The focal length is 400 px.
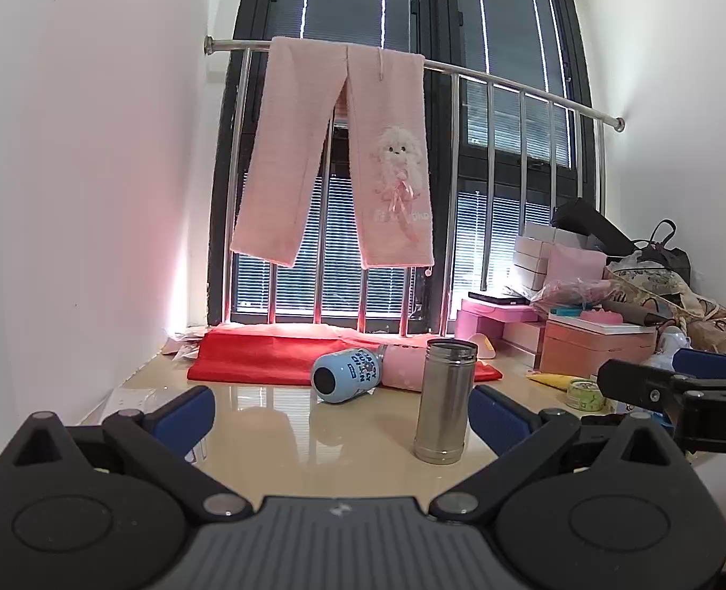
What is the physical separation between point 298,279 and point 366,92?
588 mm

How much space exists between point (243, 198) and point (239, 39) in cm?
59.2

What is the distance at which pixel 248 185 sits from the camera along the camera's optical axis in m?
1.022

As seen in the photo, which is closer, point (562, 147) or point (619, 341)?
point (619, 341)

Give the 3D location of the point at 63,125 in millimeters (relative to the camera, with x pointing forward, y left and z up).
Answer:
(351, 362, 208)

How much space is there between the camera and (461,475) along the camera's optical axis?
17.10 inches

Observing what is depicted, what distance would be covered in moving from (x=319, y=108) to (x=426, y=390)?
0.859 metres

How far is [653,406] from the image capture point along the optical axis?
13.4 cm

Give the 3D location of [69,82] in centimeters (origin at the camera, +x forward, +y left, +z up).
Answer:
(33.8, 35.7, 26.2)

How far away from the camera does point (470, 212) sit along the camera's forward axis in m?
1.291

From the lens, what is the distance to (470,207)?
1.287 m

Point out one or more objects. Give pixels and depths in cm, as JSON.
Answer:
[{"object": "beige table", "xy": [270, 447], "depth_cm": 47.9}, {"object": "blue bottle", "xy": [347, 376], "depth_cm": 63.2}, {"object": "steel cup", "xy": [443, 401], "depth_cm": 45.8}, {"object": "pink bottle", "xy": [403, 367], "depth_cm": 71.7}, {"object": "red cloth", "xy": [259, 359], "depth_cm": 81.5}]

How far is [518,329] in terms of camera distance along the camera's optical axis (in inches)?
40.56

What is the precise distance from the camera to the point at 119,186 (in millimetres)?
562

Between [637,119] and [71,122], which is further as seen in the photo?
[637,119]

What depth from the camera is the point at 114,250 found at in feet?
1.896

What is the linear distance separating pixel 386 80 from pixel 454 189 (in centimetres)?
39.4

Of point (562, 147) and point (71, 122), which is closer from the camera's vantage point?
point (71, 122)
